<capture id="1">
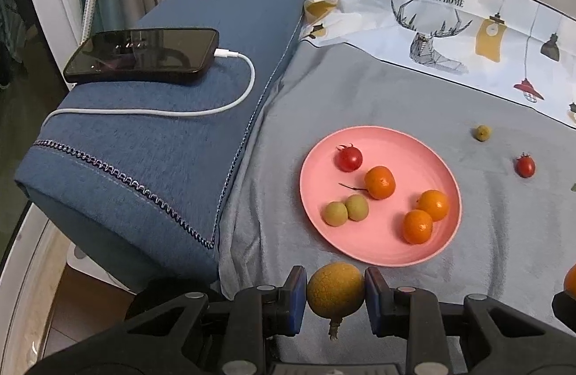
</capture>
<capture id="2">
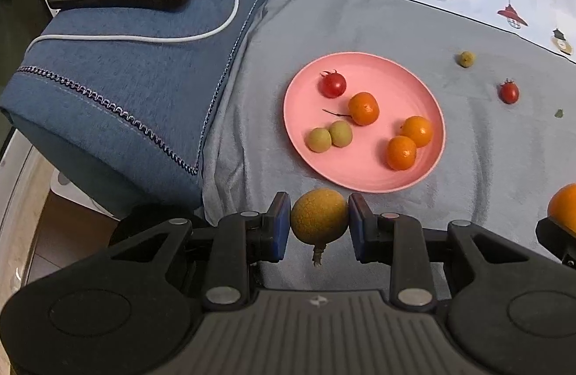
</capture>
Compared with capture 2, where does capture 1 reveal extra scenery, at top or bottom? top
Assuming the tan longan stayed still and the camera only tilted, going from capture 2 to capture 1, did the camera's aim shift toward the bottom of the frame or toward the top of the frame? toward the top of the frame
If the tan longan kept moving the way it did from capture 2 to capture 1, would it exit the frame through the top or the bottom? the bottom
